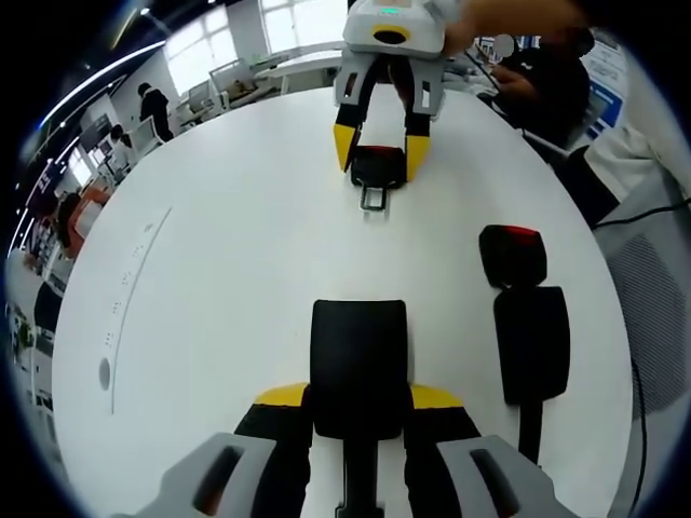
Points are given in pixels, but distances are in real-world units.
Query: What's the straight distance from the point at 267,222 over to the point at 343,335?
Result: around 13.7cm
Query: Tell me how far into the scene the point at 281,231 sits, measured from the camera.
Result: around 18.5cm
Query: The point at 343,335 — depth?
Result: around 10.8cm
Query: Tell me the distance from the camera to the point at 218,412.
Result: around 11.5cm
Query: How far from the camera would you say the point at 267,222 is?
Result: around 19.3cm
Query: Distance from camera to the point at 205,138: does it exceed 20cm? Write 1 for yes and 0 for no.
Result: 1
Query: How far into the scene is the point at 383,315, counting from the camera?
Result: around 11.3cm
